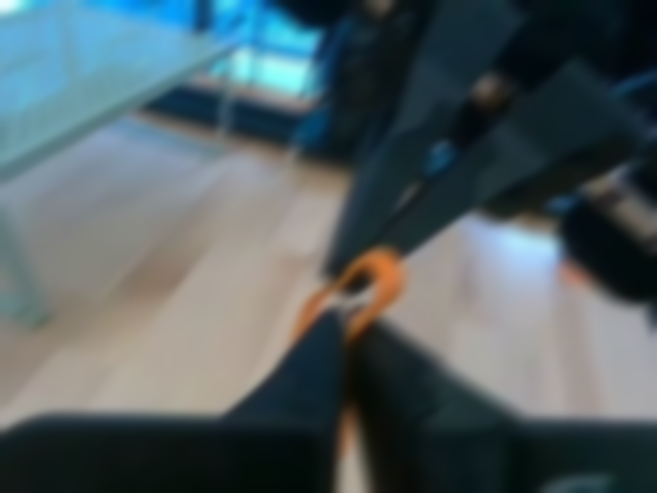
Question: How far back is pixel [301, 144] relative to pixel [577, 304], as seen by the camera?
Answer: 0.112 m

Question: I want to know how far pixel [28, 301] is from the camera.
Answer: 0.304 m

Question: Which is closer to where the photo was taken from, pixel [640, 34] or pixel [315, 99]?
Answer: pixel [640, 34]

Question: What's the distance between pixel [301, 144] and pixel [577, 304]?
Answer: 0.348 m

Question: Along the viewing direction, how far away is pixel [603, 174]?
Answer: 0.123 m

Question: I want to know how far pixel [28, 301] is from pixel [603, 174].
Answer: 0.348 m

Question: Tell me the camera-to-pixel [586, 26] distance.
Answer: 0.124 m

